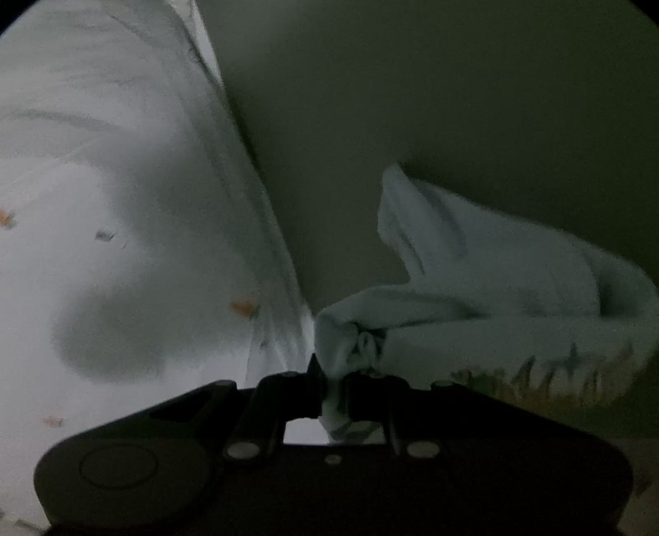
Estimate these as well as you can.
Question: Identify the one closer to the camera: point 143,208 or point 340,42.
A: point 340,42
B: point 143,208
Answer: A

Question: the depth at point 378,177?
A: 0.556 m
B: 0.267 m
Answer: B

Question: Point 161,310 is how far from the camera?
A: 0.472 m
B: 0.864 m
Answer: A

